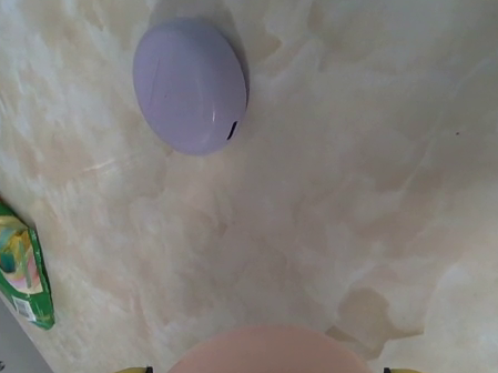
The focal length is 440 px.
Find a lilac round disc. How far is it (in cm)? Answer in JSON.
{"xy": [190, 80], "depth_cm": 14.7}
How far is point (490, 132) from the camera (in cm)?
11.3
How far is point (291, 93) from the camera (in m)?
0.15
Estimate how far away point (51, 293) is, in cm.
42.3
